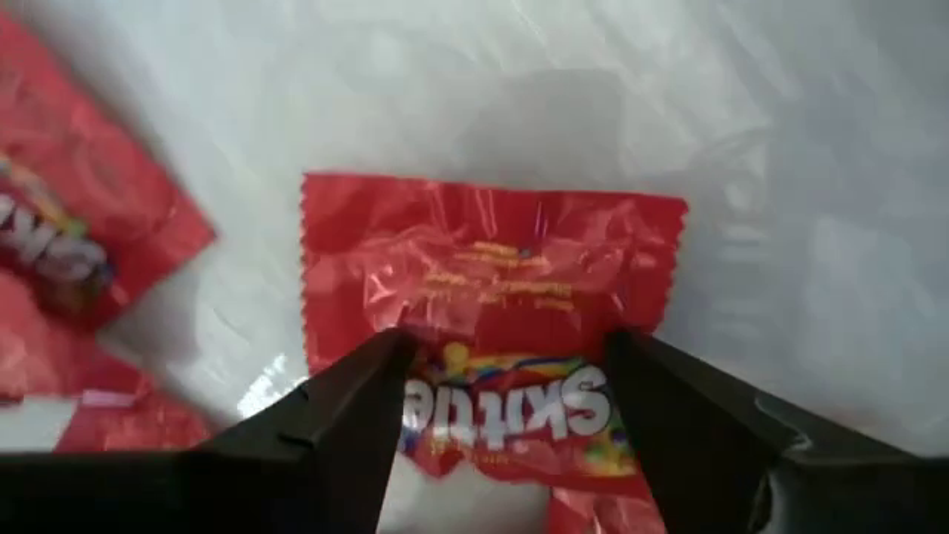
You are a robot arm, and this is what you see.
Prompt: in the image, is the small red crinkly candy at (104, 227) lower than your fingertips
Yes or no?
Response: No.

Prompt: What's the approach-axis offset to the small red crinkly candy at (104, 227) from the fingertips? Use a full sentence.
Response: The fingertips would come level with the small red crinkly candy at (104, 227) after a forward move of 17 mm.

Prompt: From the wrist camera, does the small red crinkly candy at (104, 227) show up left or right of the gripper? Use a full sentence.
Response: The small red crinkly candy at (104, 227) lies to the gripper's left.

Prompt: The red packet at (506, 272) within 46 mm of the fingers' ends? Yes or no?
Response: Yes

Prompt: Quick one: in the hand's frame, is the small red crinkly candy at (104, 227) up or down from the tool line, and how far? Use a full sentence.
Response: The up/down offset of the small red crinkly candy at (104, 227) from the tool axis, in the tool frame, is 24 mm up.

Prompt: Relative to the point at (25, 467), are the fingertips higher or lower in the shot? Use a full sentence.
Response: In the shot, the fingertips appear higher than the point at (25, 467).

